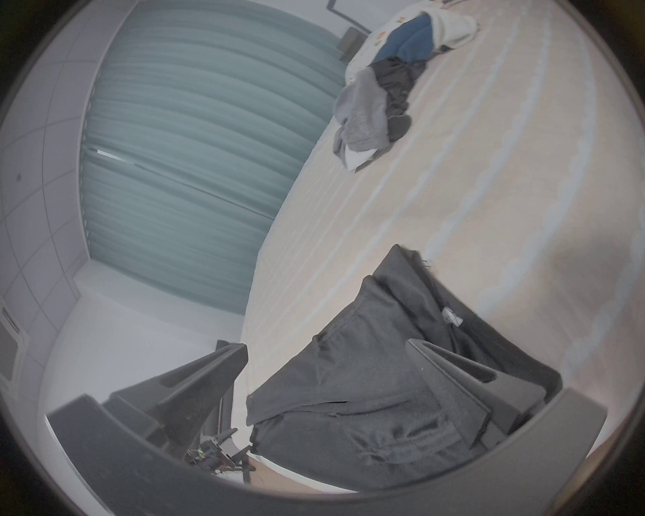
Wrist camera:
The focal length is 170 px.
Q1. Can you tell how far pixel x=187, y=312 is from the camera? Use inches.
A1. It's about 76.7 in away.

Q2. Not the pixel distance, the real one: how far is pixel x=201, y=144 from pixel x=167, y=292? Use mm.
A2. It comes to 1965 mm.

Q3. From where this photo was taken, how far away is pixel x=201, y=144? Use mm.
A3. Somewhere near 1103 mm.

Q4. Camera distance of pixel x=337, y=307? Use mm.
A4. I'd say 270 mm.

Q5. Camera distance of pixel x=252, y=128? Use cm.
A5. Depth: 112.5 cm.

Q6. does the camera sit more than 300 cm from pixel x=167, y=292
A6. nope

